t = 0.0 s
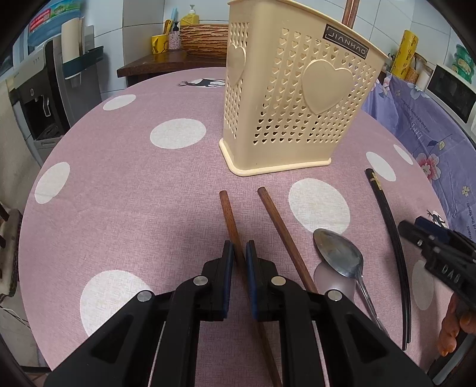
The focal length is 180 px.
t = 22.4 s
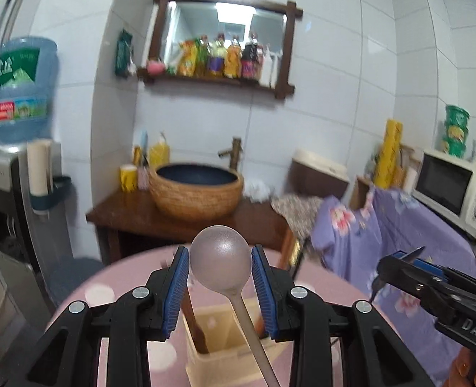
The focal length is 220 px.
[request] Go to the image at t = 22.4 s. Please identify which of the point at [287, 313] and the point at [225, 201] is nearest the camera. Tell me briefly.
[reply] The point at [287, 313], I think.
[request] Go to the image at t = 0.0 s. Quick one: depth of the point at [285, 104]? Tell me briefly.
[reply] Looks like 12.1 cm.
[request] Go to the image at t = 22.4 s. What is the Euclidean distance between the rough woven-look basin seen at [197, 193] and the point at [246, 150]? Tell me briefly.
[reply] About 48.4 cm.
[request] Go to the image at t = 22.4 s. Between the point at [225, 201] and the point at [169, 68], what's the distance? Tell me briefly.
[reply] 66.3 cm or so.
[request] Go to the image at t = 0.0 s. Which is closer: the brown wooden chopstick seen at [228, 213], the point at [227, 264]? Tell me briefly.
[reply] The point at [227, 264], I think.
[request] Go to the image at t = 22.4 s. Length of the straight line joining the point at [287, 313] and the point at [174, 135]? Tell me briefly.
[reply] That's roughly 109.1 cm.
